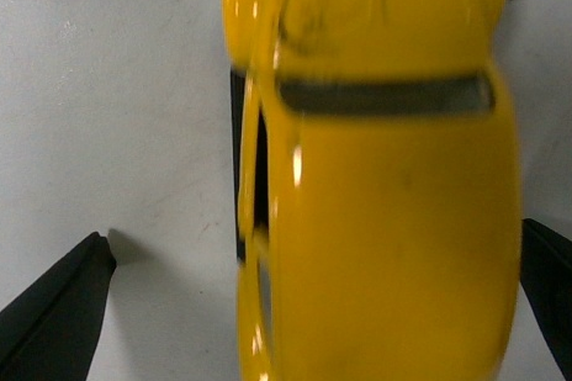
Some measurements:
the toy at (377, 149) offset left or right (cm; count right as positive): 0.9
